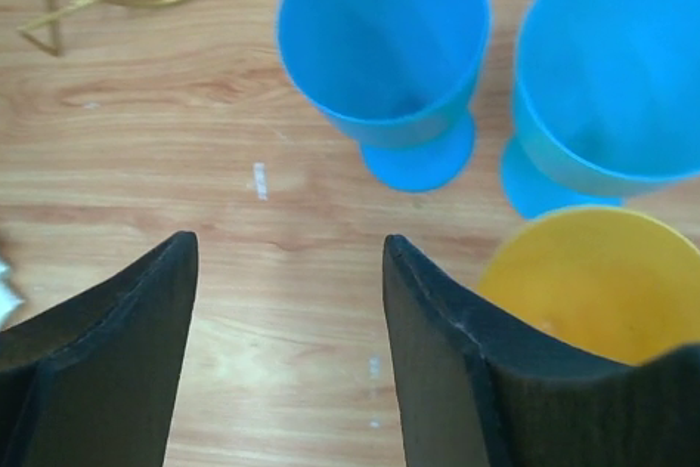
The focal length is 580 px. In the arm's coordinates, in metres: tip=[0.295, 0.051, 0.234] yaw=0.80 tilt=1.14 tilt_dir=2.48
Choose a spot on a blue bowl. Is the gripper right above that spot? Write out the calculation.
Blue bowl: pixel (647, 55)
Going straight down, the gripper lands at: (385, 295)
Gap right in the image: about 0.129 m
Gap up in the image: about 0.092 m
Image right, in the arm's axes = (cos(yaw), sin(yaw)) = (cos(0.80), sin(0.80)) = (0.697, 0.717)
Image up, in the arm's axes = (-sin(yaw), cos(yaw)) = (-0.717, 0.697)
Move = gap right * image right + gap up * image up = 0.129 * (0.697, 0.717) + 0.092 * (-0.717, 0.697) = (0.024, 0.157) m
New position = tip + move = (0.295, 0.051) + (0.024, 0.157) = (0.319, 0.208) m
Distance to move = sqrt(0.024^2 + 0.157^2) = 0.159 m
Lined up (within 0.02 m)? 0.159 >= 0.02, so no
